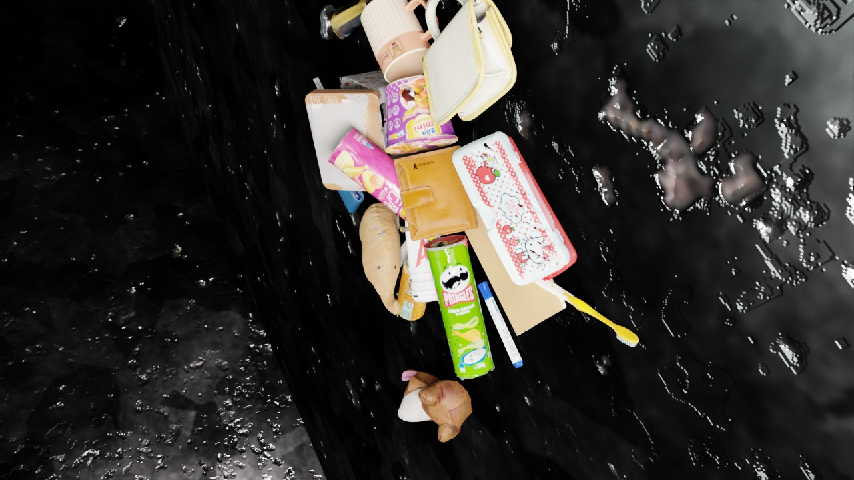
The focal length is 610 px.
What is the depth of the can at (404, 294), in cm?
117.5
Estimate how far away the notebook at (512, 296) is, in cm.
91.4
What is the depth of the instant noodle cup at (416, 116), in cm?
92.7
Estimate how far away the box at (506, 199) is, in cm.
79.9
